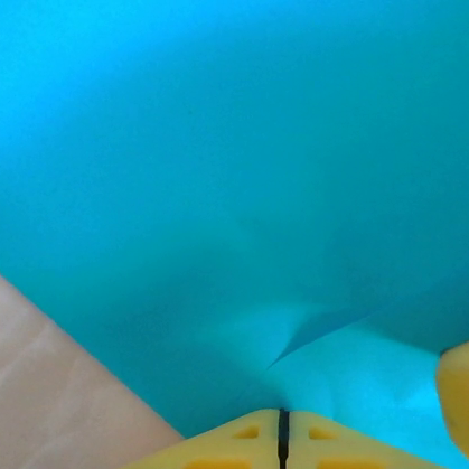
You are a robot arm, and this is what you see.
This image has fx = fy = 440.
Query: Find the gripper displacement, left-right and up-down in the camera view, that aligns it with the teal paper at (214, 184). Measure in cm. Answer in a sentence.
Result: To center the teal paper on the tool axis, the gripper moves 1.3 centimetres left and 5.1 centimetres up.
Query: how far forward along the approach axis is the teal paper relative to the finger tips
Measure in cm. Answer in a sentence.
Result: Only counting the approach direction, the teal paper is forward of the fingertip plane by 1.2 centimetres.
